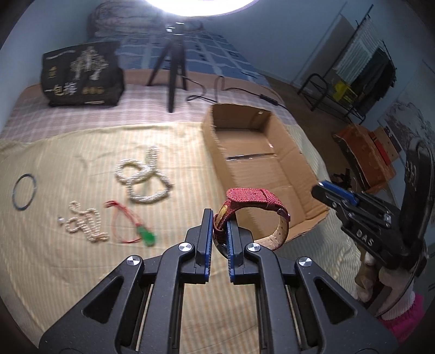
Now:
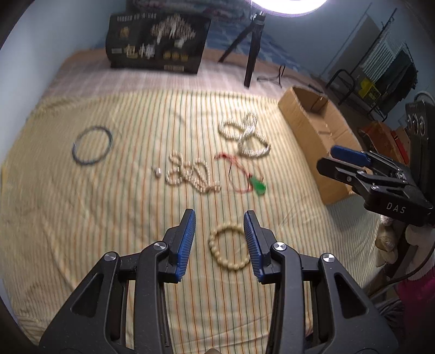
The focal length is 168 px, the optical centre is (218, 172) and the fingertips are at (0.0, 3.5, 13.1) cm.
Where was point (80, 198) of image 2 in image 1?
[18, 237]
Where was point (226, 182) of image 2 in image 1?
[113, 231]
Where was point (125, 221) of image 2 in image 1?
[43, 260]
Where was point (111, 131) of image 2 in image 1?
[36, 178]
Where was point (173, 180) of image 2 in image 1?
[71, 228]
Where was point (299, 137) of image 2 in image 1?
[217, 167]
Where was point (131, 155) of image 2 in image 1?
[45, 202]
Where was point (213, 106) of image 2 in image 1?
[118, 144]
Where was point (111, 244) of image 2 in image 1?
[37, 276]
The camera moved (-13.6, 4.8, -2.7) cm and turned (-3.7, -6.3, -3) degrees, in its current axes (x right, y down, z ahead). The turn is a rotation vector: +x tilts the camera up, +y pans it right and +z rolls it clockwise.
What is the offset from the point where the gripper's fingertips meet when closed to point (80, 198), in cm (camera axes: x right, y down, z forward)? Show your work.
In image 1: (18, 237)
Lens distortion: too large to triangulate
Depth by eye: about 16.2 cm
Right of the camera: about -18.0 cm
Down from the camera: about 3.4 cm
Offset = (right, down, depth) - fingertips = (-18.0, 3.4, 16.2) - (0.0, 3.5, 13.1) = (-18.0, -0.1, 3.1) cm
Between the fingers? no
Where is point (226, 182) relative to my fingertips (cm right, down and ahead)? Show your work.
In image 1: (113, 231)
Lens distortion: too large to triangulate
Depth by eye: about 23.3 cm
Right of the camera = (x - centre x) * depth / focal length = (226 - 218) * 23.3 / 168 = 1.1 cm
Down from the camera = (y - centre y) * depth / focal length = (182 - 172) * 23.3 / 168 = 1.4 cm
Offset = (right, down, depth) - fingertips = (1.1, 1.4, 23.3) - (0.0, 3.5, 13.1) = (1.1, -2.1, 10.2) cm
Between the fingers? no
